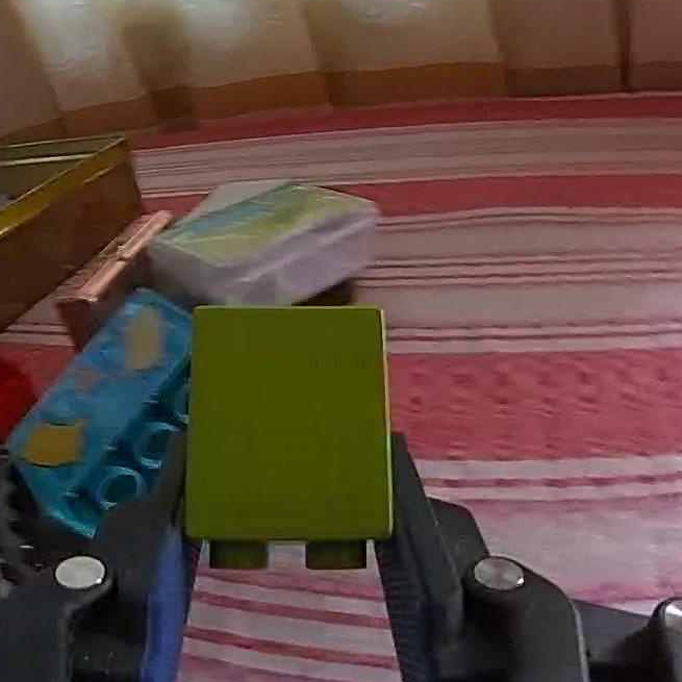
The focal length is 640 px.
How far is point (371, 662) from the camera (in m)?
0.123
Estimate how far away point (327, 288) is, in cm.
25.9
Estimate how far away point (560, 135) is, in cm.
40.1
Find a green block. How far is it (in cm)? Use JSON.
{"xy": [288, 407], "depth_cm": 9.6}
